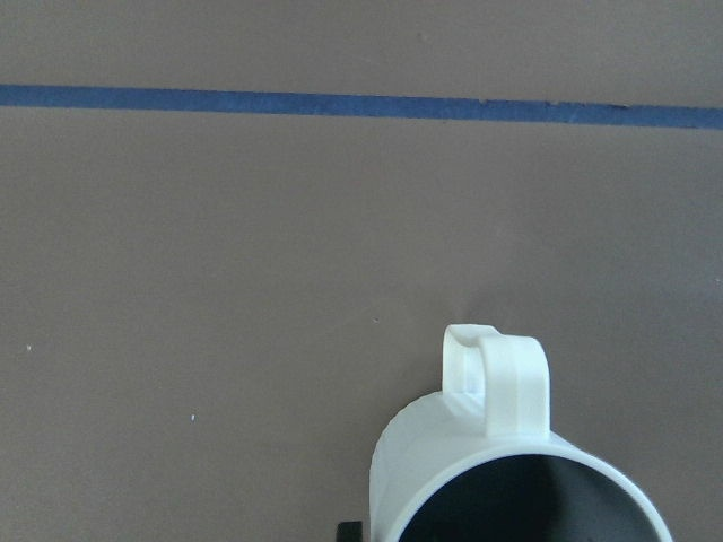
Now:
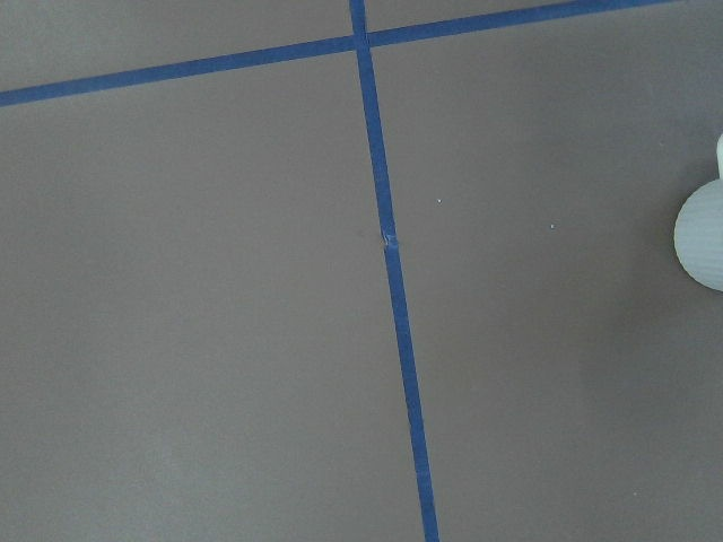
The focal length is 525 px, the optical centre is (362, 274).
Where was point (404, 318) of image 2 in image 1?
out of view
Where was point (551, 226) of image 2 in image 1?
[191, 417]
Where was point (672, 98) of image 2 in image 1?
[400, 258]
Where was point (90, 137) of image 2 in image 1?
out of view
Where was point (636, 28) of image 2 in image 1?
[361, 148]
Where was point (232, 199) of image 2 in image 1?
out of view
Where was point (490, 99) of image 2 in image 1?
[130, 211]
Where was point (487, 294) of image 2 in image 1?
[74, 506]
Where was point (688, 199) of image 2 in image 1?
[398, 413]
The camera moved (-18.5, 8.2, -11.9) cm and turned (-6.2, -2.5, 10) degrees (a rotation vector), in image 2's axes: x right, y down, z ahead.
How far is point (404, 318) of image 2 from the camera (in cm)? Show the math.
Match in image 1: out of view, so can't triangulate
Depth: about 36.6 cm
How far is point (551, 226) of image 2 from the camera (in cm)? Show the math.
Match in image 1: (191, 417)
Lens distortion: small
Without the rotation = (191, 417) rotated by (6.2, 2.5, -10) degrees = (241, 381)
Disparity in x = 241 - 551 = -310 px
Pixels from centre = 241 - 362 = -121 px
Depth = (focal length * move right - pixels from centre * move ahead) / disparity = (525 * (-18.5) - (-121) * (-11.9)) / (-310) = (-9712.5 - 1439.9) / (-310) = -11152.4 / (-310) = 36.0 cm
